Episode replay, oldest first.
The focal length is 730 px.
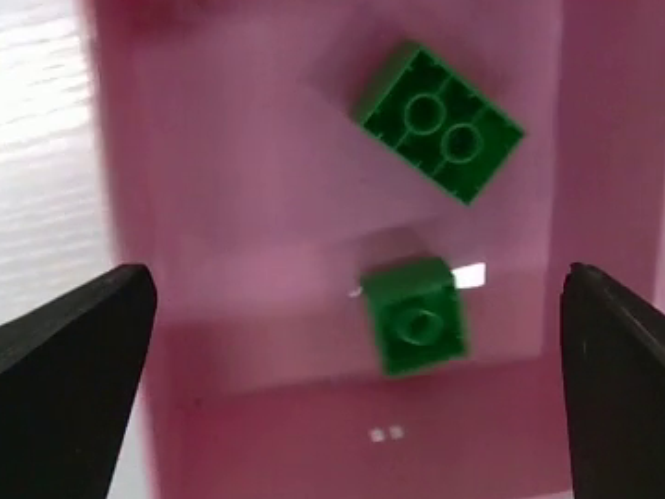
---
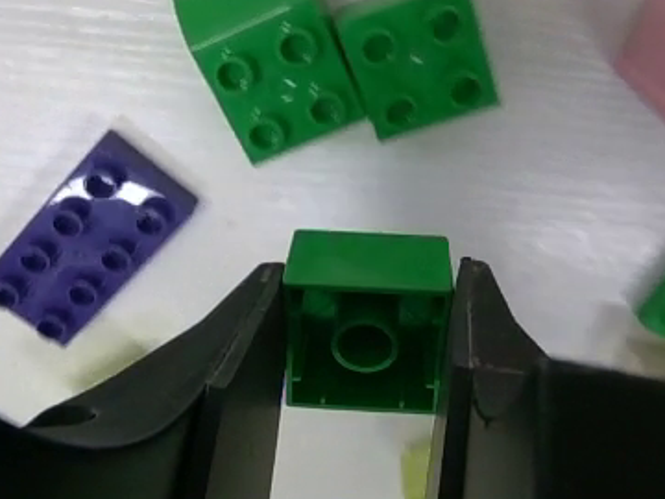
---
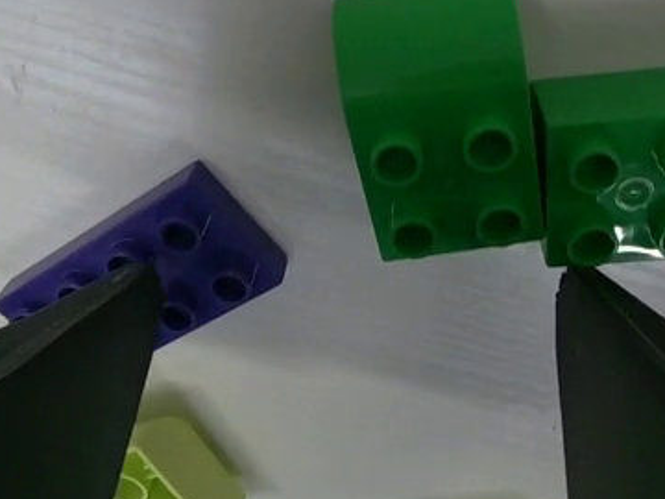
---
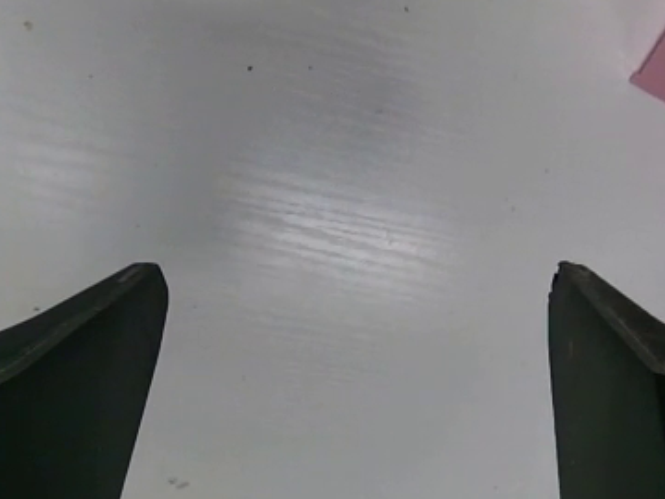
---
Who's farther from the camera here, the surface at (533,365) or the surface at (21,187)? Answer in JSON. {"value": "surface at (533,365)"}
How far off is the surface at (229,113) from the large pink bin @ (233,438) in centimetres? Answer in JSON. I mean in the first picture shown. {"value_cm": 11.0}
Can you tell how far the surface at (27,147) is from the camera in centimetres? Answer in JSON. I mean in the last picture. {"value_cm": 22.0}
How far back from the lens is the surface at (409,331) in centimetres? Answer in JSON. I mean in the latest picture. {"value_cm": 30.6}
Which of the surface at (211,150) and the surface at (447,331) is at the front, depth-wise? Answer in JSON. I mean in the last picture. {"value": "surface at (211,150)"}
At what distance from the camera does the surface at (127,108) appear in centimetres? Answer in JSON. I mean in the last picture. {"value_cm": 22.3}
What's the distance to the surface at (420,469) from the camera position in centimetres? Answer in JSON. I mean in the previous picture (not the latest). {"value_cm": 20.8}
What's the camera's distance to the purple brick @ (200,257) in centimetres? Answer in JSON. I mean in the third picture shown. {"value_cm": 15.7}
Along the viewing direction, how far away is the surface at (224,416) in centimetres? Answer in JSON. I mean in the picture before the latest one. {"value_cm": 20.1}
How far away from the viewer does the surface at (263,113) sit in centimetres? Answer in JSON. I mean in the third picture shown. {"value_cm": 14.6}
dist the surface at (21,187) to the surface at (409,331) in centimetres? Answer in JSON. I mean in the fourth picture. {"value_cm": 16.0}
